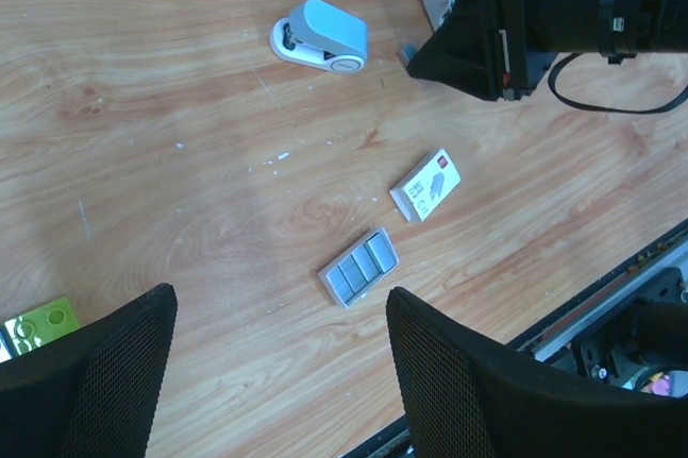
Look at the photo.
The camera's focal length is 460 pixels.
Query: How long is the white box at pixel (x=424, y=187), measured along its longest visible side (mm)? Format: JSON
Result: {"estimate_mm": 57}
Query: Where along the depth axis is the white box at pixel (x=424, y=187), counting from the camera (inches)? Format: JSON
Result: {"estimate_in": 13.5}
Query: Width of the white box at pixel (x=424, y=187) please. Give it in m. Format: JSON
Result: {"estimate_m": 0.034}
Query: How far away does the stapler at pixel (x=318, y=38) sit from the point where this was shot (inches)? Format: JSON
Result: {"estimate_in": 11.3}
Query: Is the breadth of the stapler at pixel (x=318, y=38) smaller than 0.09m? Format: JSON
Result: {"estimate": true}
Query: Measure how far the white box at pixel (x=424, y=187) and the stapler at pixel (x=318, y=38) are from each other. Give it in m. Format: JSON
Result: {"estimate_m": 0.134}
